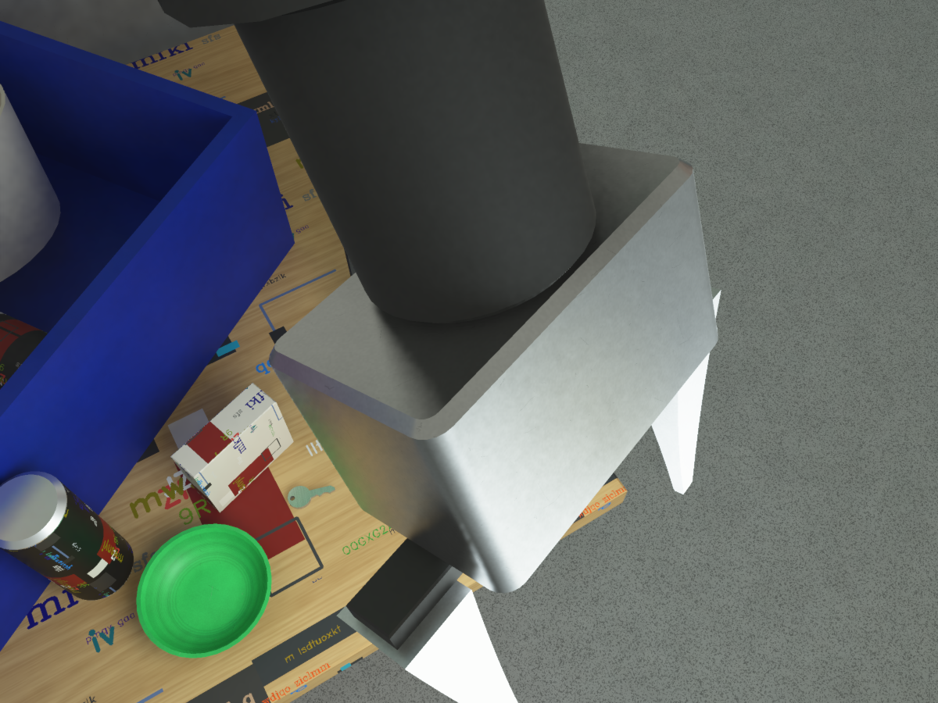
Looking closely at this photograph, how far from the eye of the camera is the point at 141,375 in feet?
2.163

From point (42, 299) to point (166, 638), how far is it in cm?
35.5

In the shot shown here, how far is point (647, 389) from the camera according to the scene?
200mm

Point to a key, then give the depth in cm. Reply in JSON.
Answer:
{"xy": [306, 495], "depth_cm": 68.0}

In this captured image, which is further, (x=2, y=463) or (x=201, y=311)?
(x=201, y=311)

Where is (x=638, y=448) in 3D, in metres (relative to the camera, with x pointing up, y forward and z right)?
(-0.161, 1.392, 0.281)

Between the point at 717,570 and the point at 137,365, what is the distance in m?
0.959

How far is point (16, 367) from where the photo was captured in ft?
2.222

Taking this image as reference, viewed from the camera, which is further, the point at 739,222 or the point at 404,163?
the point at 739,222

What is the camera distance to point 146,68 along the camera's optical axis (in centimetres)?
94.4

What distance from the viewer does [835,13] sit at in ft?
6.404

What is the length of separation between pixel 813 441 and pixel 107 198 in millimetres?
1129

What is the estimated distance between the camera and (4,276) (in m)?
0.727

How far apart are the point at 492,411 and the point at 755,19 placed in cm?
205.6

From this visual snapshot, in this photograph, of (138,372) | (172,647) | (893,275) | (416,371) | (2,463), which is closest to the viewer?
(416,371)

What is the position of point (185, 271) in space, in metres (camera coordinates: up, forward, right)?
(0.063, 0.662, -0.223)

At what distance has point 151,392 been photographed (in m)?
0.680

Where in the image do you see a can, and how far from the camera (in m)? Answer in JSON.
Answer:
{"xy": [62, 537], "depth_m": 0.546}

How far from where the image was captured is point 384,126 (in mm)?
137
